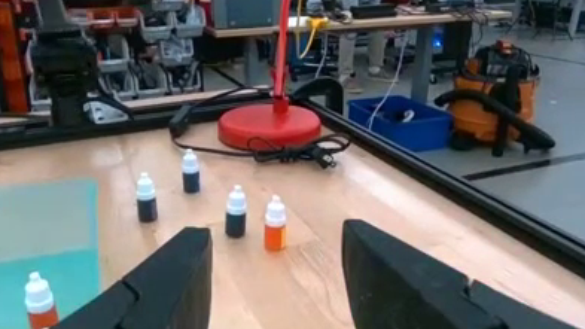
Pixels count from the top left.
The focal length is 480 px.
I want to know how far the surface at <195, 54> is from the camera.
2396 millimeters.

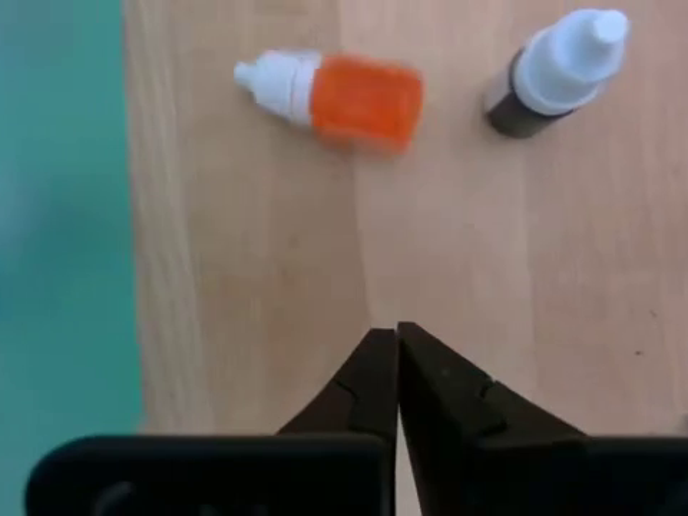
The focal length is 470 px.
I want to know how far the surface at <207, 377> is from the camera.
131 millimeters.

